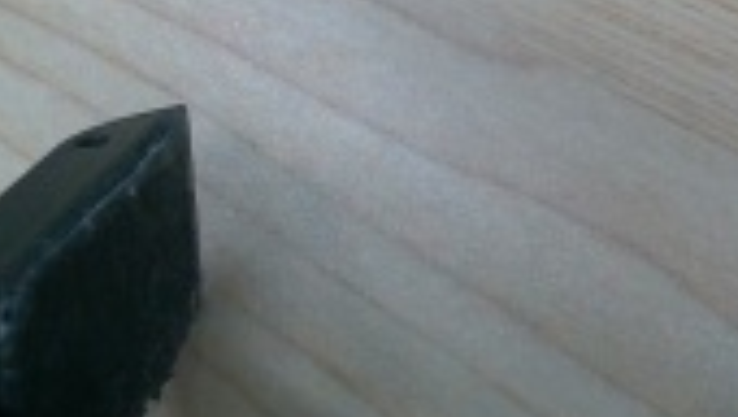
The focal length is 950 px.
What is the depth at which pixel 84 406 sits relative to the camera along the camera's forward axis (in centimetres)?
7.4

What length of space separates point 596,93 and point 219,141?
0.045 meters

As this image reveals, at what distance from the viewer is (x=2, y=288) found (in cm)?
6.4

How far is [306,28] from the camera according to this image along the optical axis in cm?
11.8

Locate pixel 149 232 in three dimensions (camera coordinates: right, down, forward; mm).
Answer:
(-18, 2, 83)

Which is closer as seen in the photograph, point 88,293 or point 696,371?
point 88,293

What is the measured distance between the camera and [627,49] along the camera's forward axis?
0.112 m

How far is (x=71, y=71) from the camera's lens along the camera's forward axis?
0.389ft

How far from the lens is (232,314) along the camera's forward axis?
0.344ft

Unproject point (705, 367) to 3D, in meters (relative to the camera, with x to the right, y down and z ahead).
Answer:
(0.035, 0.017, 0.097)

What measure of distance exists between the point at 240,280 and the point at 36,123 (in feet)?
0.107

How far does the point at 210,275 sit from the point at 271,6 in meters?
0.035

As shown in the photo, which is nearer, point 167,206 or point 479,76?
point 167,206

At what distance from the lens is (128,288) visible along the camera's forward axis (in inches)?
3.13

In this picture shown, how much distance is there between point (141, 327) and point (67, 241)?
0.016 m

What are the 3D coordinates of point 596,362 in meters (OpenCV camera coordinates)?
(0.024, 0.016, 0.099)

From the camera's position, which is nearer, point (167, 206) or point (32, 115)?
point (167, 206)

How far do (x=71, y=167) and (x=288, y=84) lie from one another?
0.130 feet

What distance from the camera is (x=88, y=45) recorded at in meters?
0.120

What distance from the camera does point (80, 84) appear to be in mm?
118

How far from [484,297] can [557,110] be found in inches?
0.96
